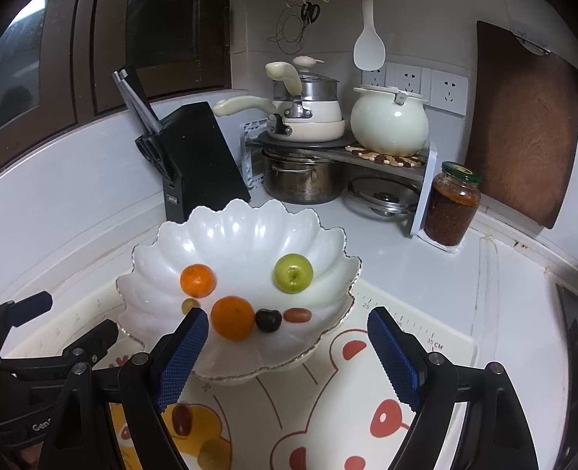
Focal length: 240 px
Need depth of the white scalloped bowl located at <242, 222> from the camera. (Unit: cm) 36.8 cm
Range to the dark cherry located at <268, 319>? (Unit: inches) 9.4 in
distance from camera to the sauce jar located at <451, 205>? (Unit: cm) 34.1 cm
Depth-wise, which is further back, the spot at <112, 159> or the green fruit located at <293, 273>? the spot at <112, 159>
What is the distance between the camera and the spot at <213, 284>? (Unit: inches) 11.3 in
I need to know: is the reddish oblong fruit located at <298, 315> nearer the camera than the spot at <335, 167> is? yes
